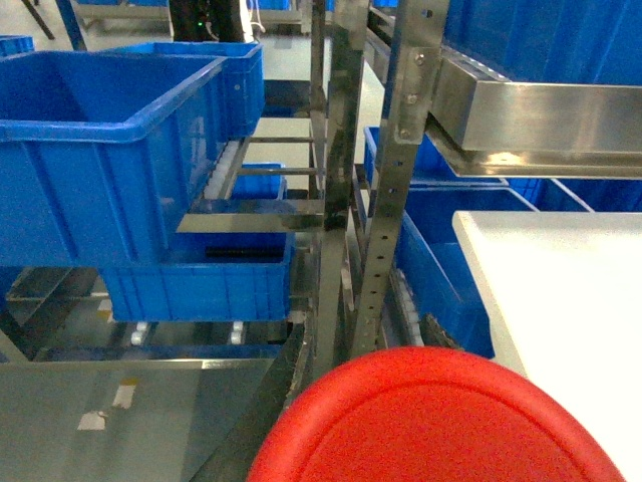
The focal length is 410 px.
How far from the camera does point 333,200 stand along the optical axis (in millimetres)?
660

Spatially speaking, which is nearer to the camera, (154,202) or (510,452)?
(510,452)

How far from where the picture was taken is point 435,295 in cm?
77.6

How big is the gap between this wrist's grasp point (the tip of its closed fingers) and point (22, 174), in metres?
0.423

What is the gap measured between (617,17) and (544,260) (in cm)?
25.2

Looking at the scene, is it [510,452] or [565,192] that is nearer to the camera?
[510,452]

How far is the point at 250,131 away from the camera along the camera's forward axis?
935mm

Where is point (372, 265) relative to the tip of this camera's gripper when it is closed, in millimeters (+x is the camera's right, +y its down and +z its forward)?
(59, 2, 562)

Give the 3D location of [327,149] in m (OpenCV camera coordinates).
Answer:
(-0.005, -0.152, 0.609)

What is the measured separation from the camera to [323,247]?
2.345ft

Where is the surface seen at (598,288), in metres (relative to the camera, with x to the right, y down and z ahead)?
(0.300, 0.043, 0.451)

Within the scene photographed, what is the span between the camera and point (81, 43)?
1039mm

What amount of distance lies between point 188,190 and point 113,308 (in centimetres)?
50.3

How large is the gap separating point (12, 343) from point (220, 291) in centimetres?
43.6

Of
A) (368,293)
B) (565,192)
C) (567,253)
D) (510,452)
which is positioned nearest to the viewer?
(510,452)

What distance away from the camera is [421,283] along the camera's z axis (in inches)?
32.53

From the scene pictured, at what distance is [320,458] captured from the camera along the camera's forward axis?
0.228ft

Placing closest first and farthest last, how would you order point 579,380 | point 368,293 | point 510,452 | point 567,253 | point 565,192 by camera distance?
1. point 510,452
2. point 579,380
3. point 567,253
4. point 368,293
5. point 565,192

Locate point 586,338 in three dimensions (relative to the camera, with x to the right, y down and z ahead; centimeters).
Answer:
(24.9, 8.7, 39.3)

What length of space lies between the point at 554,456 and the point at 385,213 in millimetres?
544

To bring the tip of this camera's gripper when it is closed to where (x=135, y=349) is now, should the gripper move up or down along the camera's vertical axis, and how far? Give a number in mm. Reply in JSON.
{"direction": "down", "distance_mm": 202}

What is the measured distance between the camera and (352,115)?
589mm

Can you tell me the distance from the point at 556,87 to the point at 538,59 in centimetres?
8.7

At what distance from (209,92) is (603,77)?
0.574m

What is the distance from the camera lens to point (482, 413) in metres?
0.069

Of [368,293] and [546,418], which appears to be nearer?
[546,418]

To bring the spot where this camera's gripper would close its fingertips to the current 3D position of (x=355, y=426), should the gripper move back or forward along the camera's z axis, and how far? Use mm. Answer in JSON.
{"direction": "back", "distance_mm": 25}
